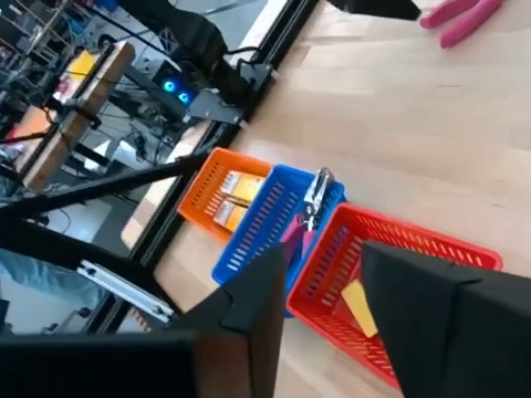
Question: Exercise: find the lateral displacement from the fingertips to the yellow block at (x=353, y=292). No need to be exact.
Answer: Right: 5 centimetres.

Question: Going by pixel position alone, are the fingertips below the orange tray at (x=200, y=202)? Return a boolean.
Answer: True.

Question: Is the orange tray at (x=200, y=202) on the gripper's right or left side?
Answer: Left.

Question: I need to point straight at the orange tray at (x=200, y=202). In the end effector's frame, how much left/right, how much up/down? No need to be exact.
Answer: Left: 15 centimetres / down: 14 centimetres.

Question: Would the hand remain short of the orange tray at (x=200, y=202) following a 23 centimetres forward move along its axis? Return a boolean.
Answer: True

